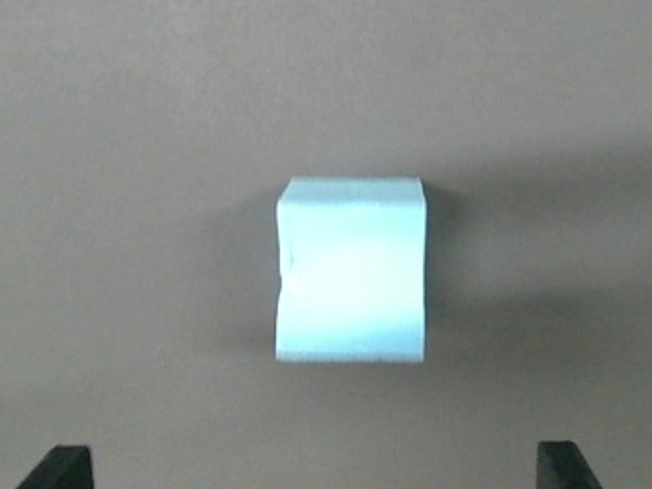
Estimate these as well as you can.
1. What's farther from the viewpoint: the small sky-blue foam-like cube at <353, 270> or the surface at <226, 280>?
The surface at <226, 280>
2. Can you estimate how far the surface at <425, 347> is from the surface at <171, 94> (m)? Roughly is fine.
0.16 meters
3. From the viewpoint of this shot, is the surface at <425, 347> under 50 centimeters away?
Yes
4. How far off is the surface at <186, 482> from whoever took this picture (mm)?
372 millimeters
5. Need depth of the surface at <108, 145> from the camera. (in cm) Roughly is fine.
34 centimeters
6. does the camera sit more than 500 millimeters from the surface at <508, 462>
No
